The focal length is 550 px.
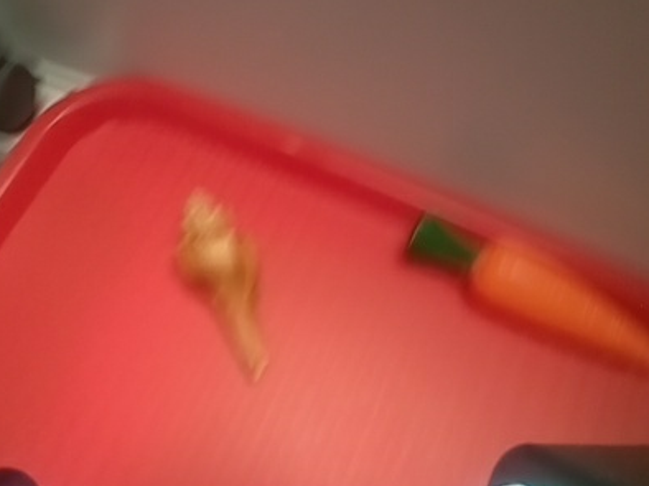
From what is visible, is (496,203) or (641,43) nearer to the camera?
(641,43)

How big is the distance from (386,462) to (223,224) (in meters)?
0.13

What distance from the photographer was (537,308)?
0.838 ft

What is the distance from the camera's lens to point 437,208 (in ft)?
0.89

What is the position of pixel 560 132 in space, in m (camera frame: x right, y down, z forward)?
(0.097, -0.045, 0.241)

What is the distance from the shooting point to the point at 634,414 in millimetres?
255

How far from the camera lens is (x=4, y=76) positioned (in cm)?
26.6

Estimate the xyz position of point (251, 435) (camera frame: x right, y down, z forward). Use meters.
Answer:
(-0.031, 0.084, 0.231)

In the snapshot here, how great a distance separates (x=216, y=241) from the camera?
24.7 centimetres

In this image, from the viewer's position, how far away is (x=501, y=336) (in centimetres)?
26.3

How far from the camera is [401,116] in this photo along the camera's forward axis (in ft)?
0.86

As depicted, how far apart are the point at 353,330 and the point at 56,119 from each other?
185 mm

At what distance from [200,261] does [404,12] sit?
133mm

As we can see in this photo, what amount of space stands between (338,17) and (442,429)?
18.2 cm

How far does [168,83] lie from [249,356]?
0.15 meters

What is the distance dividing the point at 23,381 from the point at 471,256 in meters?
0.22

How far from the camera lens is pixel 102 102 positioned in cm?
28.2

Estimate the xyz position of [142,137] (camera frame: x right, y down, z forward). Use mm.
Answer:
(-96, -58, 288)

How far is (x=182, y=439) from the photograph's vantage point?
227 millimetres
